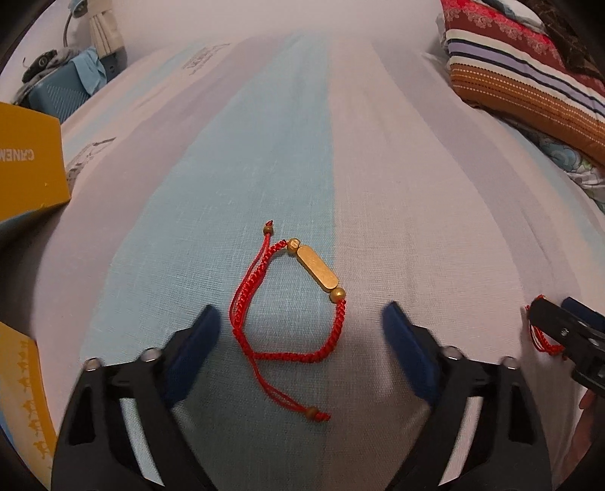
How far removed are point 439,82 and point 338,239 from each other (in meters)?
0.633

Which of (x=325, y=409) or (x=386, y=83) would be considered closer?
(x=325, y=409)

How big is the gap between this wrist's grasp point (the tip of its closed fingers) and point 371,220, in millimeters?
72

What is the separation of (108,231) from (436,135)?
37.0 centimetres

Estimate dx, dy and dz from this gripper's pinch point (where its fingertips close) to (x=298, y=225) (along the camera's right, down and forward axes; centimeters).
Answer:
(-0.1, -4.9, 1.2)

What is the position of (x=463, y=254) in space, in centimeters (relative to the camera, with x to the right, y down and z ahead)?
(11.0, 0.4, 13.1)

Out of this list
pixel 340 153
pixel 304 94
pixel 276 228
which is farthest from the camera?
pixel 304 94

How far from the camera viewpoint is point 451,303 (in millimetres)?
111

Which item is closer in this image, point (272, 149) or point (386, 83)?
point (272, 149)

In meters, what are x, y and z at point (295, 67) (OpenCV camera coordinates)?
(-0.012, -0.383, 0.381)

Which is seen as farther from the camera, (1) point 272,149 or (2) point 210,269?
(1) point 272,149

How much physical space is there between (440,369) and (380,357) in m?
0.037

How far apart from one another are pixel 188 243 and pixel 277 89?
29.3 centimetres

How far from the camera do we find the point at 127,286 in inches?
4.48

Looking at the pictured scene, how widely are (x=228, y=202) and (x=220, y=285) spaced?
0.209ft

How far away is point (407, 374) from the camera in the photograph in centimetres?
7.7

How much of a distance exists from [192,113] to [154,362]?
1.039 ft

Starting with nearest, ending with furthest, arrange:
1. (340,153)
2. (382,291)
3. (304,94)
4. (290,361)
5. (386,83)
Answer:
(290,361), (382,291), (340,153), (304,94), (386,83)

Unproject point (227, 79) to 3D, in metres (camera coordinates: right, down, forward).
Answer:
(-0.142, -0.327, 0.347)

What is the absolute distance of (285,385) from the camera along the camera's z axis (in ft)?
0.293

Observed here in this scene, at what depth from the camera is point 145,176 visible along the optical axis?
17.7 centimetres

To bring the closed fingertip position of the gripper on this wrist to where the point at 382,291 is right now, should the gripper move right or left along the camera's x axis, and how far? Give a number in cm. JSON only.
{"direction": "right", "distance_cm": 4.3}

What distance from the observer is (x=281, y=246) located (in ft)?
0.422

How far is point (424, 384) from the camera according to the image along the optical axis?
6.2 cm

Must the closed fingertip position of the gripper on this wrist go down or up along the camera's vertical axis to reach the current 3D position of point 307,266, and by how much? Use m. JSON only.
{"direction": "up", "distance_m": 0.026}

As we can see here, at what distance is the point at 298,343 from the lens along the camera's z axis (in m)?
0.101

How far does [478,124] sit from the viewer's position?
11.99 inches
